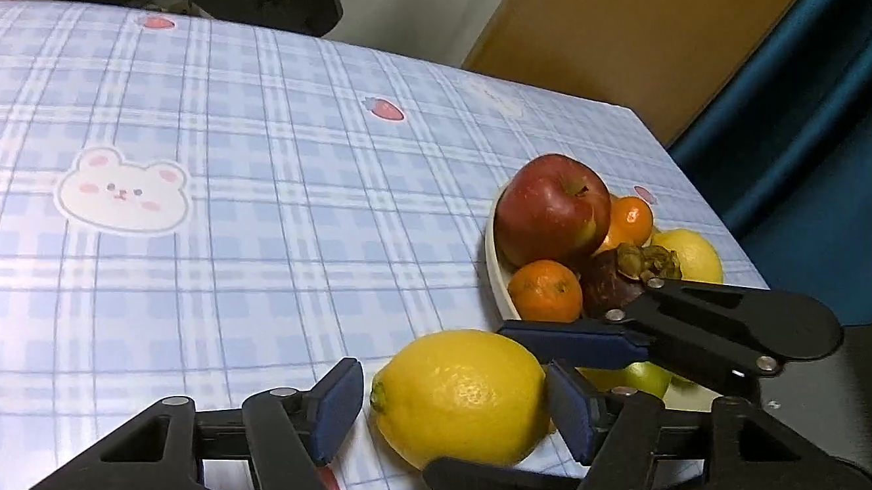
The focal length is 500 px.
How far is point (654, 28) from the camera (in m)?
0.539
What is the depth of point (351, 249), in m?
0.230
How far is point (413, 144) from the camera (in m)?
0.310
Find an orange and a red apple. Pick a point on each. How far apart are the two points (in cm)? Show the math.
Orange: pixel (546, 291), depth: about 22.5 cm
Red apple: pixel (553, 211), depth: about 23.6 cm
Difference in the image plane: about 3.8 cm
Depth difference = 23.6 - 22.5 = 1.1 cm
Total distance = sqrt(difference in the image plane^2 + depth difference^2) = sqrt(3.8^2 + 1.1^2) = 4.0 cm
